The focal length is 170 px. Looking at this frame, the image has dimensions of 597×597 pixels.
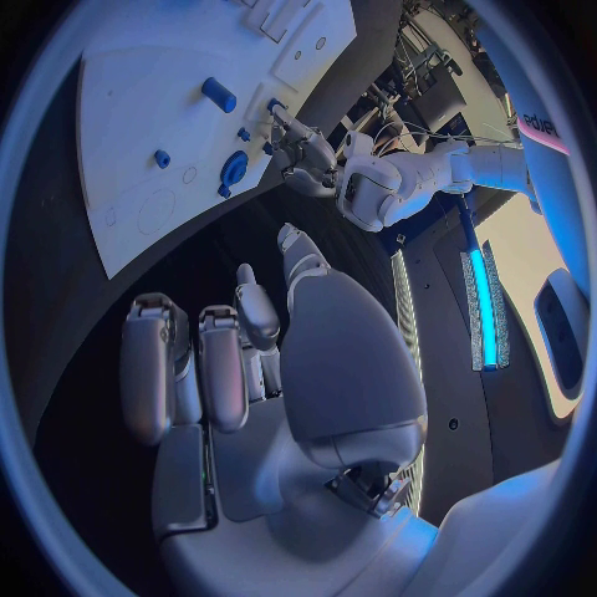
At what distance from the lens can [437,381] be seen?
100.4 centimetres

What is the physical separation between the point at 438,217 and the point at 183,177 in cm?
348.2

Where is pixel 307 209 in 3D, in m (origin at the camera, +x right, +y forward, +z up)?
(0.112, 1.310, 0.589)

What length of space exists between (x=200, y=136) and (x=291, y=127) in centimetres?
13.4

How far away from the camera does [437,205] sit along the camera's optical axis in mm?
2116

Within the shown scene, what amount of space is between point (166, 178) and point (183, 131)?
0.191 feet

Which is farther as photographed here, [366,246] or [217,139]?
[366,246]

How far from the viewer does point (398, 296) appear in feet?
6.470

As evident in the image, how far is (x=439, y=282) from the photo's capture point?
1.520 meters

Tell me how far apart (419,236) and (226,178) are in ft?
10.388

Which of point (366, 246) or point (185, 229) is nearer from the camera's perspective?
point (185, 229)

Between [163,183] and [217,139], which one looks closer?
[163,183]

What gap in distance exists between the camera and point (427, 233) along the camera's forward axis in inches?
87.66

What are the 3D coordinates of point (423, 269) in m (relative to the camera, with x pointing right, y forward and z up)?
(1.746, 1.861, 0.316)

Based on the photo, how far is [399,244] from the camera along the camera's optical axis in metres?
2.556

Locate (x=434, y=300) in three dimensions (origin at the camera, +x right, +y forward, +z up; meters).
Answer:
(1.539, 1.461, -0.017)

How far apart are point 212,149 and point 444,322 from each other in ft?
6.261

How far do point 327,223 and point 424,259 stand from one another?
64.38 inches

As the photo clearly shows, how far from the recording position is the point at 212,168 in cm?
21.6

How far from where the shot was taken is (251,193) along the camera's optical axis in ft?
1.434

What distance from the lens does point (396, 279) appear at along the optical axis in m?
2.224

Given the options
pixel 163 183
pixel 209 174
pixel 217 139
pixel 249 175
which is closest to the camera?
pixel 163 183

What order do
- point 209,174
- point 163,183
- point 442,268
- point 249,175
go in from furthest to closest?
1. point 442,268
2. point 249,175
3. point 209,174
4. point 163,183
